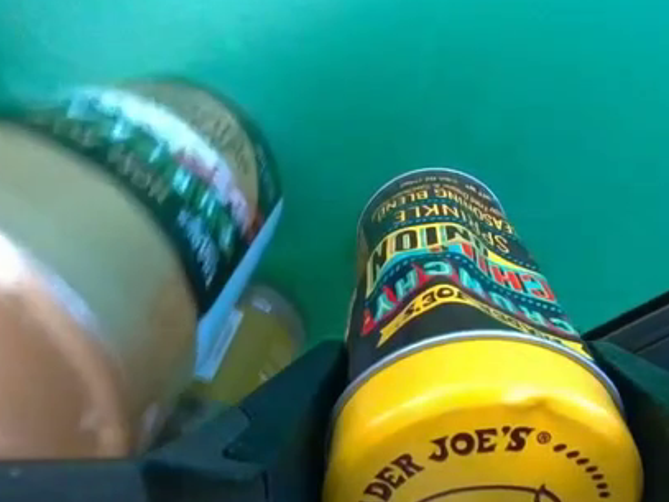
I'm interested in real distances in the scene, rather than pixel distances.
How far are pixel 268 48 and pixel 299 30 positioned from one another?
0.034ft

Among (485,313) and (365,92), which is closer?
(485,313)

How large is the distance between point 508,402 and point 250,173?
0.10 m

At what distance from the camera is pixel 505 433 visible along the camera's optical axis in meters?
0.06

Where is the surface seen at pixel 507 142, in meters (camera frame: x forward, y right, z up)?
(0.159, 0.053, 0.033)

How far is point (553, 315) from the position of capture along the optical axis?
0.09 meters

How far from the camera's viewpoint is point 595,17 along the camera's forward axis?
0.468ft

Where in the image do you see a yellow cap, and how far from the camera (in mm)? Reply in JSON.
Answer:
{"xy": [482, 474], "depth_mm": 67}

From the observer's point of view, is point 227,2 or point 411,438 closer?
point 411,438

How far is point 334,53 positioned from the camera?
0.508 feet

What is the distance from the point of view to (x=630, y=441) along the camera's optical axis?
66 mm

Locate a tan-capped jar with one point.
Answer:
(18, 302)

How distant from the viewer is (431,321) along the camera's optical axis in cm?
7.7

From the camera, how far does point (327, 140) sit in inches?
6.50

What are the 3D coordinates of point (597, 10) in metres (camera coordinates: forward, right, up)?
(0.142, 0.073, 0.067)

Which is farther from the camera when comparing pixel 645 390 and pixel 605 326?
pixel 605 326

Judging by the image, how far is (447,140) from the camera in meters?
0.16

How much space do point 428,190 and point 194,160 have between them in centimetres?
5.8
